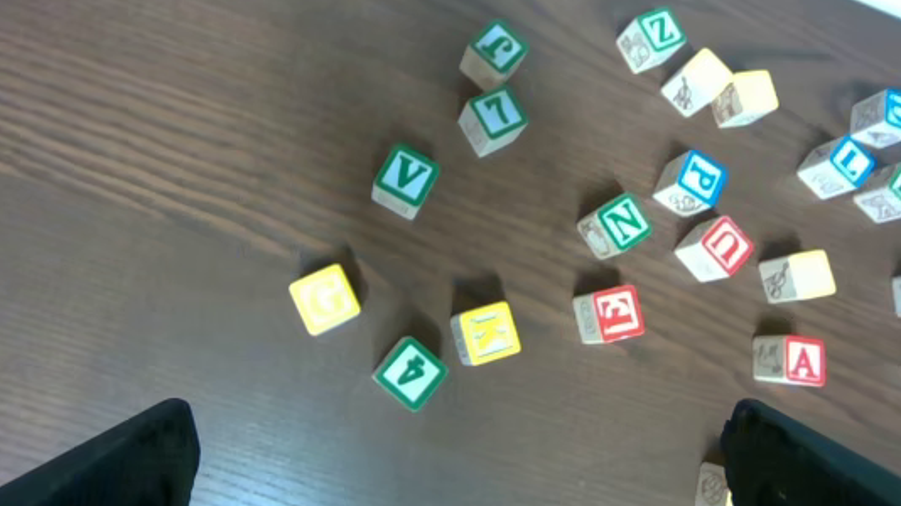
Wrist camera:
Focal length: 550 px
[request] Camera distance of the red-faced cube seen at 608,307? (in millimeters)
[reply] It's roughly 331 mm from the lens.
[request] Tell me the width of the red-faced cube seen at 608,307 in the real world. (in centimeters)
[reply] That'd be about 3.8 cm.
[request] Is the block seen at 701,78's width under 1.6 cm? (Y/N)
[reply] N.
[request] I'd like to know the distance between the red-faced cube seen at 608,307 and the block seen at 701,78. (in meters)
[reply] About 0.179 m, straight-line.
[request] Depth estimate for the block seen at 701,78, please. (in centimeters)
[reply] Estimated at 38.0 cm.
